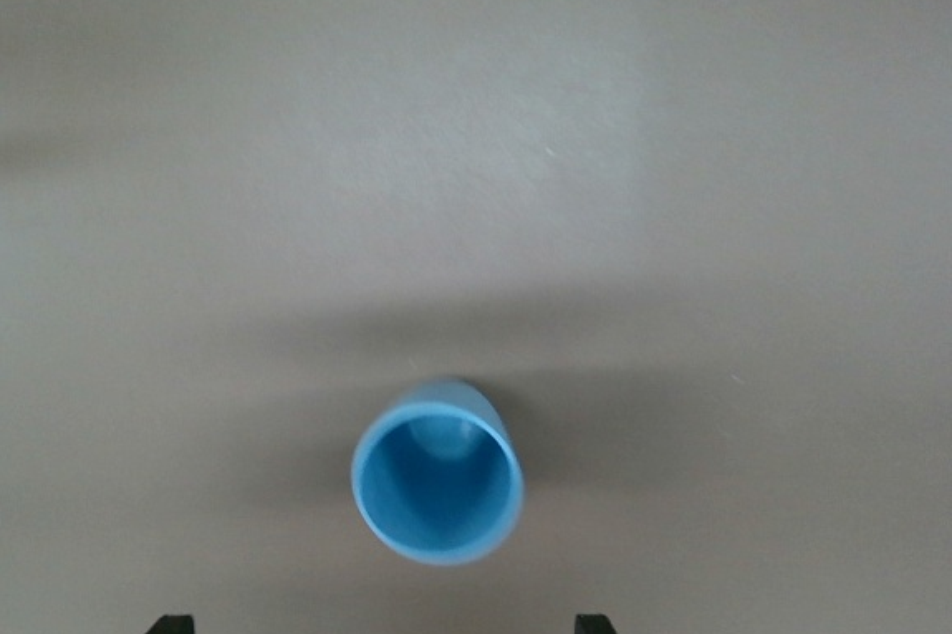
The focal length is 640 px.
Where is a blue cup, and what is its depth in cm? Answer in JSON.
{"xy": [439, 485], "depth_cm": 38.8}
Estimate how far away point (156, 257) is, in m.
0.39
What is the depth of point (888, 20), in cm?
32.7
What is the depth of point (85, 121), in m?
0.37
